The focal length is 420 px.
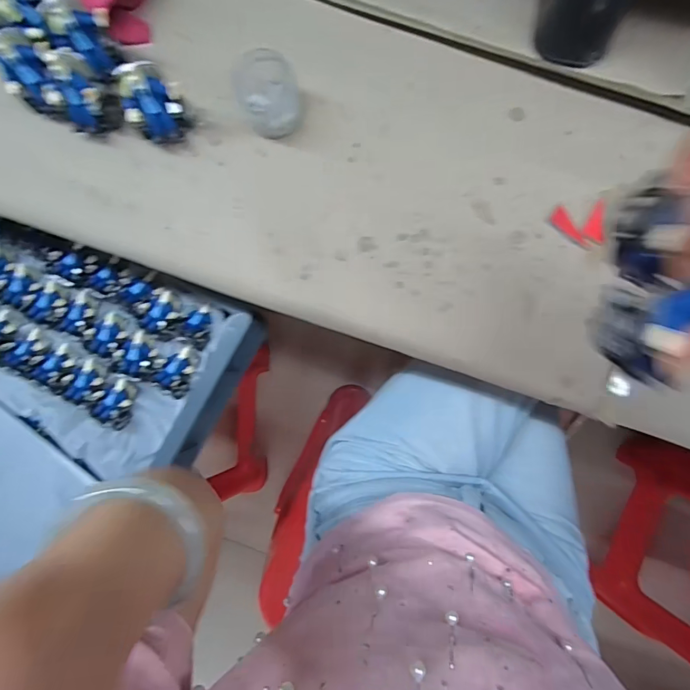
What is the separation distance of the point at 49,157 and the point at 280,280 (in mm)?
260

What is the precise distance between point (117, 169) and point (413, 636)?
451 mm

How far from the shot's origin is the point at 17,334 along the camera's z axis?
576 mm

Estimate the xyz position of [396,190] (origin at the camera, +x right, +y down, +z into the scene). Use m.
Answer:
(0.047, -0.139, 0.377)

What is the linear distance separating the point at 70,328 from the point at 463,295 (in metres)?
0.512

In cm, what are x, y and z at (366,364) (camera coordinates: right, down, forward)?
(6.2, 5.4, 117.6)

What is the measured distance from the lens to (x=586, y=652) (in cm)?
28.2

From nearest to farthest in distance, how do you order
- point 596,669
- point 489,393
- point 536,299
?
1. point 596,669
2. point 536,299
3. point 489,393

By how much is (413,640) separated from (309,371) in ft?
3.129

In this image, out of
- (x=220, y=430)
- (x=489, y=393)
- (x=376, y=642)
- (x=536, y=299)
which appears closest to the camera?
(x=376, y=642)

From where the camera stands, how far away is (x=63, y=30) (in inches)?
14.17

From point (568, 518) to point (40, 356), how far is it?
0.705 m

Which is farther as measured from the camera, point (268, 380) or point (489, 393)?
point (268, 380)

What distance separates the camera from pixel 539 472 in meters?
0.504

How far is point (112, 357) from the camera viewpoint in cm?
54.9

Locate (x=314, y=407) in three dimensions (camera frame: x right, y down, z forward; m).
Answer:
(-0.088, 0.178, 1.188)

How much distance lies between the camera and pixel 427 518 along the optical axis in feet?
1.278

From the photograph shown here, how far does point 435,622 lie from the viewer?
24.9 cm

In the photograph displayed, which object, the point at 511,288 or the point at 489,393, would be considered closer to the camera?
the point at 511,288

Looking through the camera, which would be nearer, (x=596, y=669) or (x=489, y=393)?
(x=596, y=669)

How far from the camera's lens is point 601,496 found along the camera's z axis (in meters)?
0.936

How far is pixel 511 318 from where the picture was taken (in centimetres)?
36.3

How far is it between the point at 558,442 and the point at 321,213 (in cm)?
39.4
